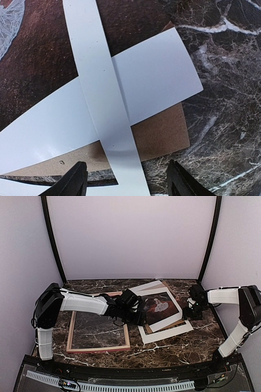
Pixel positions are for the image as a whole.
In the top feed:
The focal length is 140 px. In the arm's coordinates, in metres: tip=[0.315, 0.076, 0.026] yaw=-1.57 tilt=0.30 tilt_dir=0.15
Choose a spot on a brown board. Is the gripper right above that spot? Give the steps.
Brown board: pixel (163, 135)
Going straight down, the gripper lands at: (128, 161)
Offset right in the image ≈ 0.026 m
Offset up in the image ≈ 0.022 m
Image right, in the arm's axes = (cos(yaw), sin(yaw)) = (cos(-1.57), sin(-1.57)) = (0.001, -1.000)
Image up, in the arm's axes = (-sin(yaw), cos(yaw)) = (1.000, 0.001)
Move = offset right × image right + offset up × image up = 0.026 × (0.001, -1.000) + 0.022 × (1.000, 0.001) = (0.022, -0.026) m
New position = tip + move = (0.315, 0.076) + (0.022, -0.026) = (0.337, 0.050) m
Length of the move = √(0.022² + (-0.026)²) = 0.034 m
Lined up (within 0.02 m)? 0.034 ≥ 0.02, so no
